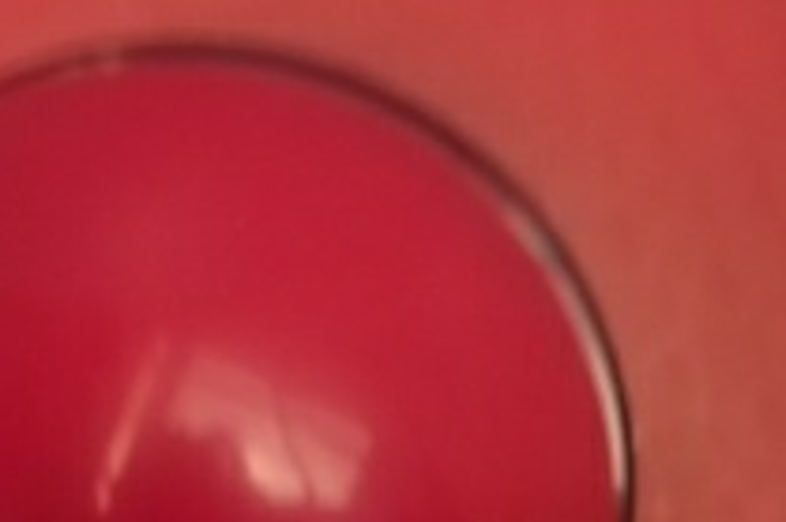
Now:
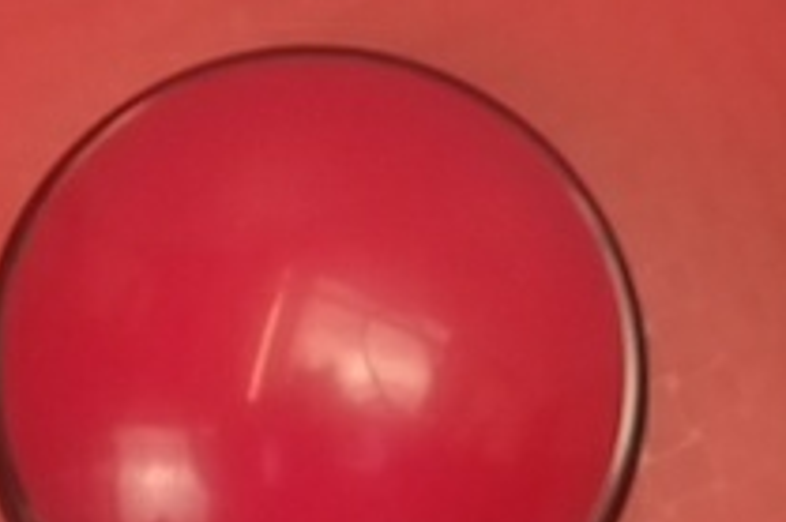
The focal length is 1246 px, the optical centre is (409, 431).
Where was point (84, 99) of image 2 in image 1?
out of view
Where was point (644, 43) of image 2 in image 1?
[654, 66]
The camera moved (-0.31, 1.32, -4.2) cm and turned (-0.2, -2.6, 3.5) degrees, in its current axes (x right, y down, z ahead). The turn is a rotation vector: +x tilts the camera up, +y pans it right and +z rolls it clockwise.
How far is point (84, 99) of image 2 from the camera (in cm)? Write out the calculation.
Same point in image 1: out of view, so can't triangulate
Depth by eye ≈ 17.0 cm
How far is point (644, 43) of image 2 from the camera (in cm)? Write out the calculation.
Same point in image 1: (654, 66)
Lens distortion: small
With the camera's turn undone = (654, 66) rotated by (0.2, 2.6, -3.5) degrees = (690, 42)
Disparity in x = 690 - 644 = 46 px
Pixels from centre = 690 - 409 = 281 px
Depth = (focal length * move right - pixels from centre * move ahead) / disparity = (1246 * (-0.31) - 281 * (-4.2)) / 46 = (-386.26 - (-1180.2)) / 46 = 793.94 / 46 = 17.3 cm
